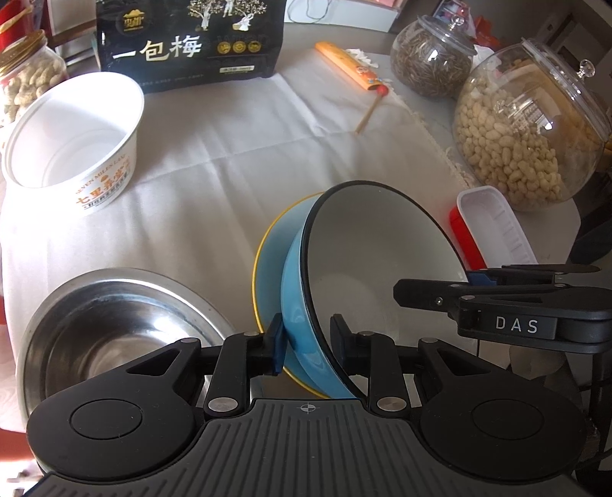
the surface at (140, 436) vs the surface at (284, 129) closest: The surface at (140, 436).
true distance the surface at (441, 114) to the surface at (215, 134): 420 mm.
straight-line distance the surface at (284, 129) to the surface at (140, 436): 338 mm.
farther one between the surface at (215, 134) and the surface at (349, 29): The surface at (349, 29).
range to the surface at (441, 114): 462 mm.
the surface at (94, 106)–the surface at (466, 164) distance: 528 mm.
